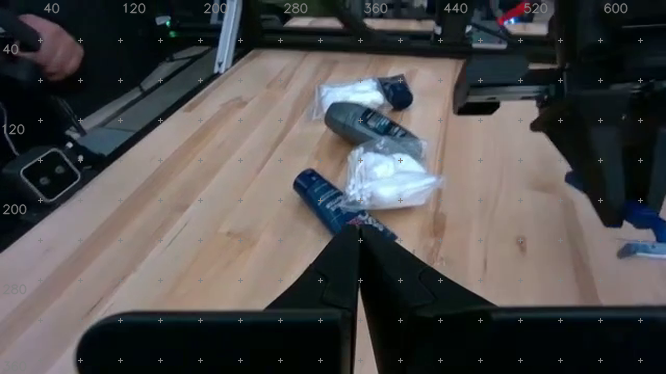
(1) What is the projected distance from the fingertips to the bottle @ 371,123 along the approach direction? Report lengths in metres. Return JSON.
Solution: {"estimate_m": 0.267}
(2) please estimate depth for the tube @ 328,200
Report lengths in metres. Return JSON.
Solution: {"estimate_m": 0.300}
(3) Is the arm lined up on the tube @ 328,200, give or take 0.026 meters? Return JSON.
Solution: {"estimate": false}
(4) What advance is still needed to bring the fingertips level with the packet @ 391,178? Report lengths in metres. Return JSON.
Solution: {"estimate_m": 0.192}
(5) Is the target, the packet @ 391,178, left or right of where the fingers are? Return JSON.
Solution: {"estimate": "right"}
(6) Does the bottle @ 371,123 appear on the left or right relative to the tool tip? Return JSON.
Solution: {"estimate": "right"}
